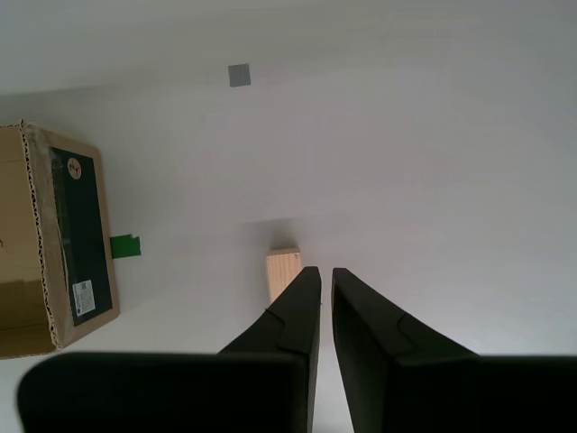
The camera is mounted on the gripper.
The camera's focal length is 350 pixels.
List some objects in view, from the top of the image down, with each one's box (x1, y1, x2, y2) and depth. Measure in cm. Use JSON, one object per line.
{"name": "gray square", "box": [228, 63, 251, 88], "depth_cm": 40.8}
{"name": "cardboard box", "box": [0, 122, 118, 358], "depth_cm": 29.8}
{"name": "green tape piece", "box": [110, 235, 141, 259], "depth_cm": 41.0}
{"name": "wooden block", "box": [266, 249, 303, 303], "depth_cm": 35.2}

